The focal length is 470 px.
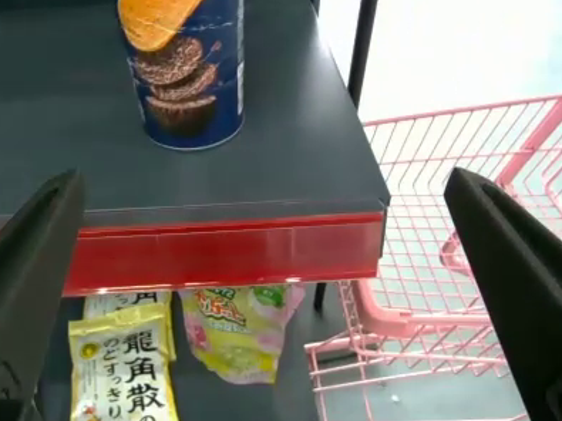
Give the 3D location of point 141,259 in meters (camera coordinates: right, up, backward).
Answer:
(-0.077, -0.027, -0.251)

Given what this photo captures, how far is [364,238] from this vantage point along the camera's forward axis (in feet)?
0.86

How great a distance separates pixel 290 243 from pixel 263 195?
0.03 m

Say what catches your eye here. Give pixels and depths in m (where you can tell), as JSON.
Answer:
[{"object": "pink cart", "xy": [542, 215]}, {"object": "blue can", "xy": [179, 37], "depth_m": 0.209}]

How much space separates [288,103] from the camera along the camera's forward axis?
29.9cm

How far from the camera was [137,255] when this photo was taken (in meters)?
0.25

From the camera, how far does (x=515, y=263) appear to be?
3.86 inches

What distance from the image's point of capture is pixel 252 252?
0.26 meters

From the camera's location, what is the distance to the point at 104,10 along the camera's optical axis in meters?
0.39

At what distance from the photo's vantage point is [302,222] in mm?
250

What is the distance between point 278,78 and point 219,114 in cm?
8.4

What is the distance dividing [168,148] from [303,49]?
0.15 m

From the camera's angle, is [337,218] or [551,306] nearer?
[551,306]

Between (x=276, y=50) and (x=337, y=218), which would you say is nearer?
(x=337, y=218)

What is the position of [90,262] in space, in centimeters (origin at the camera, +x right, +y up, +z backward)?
(-10.4, -2.8, -24.6)

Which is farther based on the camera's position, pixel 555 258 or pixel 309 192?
pixel 309 192

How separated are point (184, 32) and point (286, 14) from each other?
0.20 meters

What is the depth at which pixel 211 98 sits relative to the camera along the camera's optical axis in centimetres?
23.9
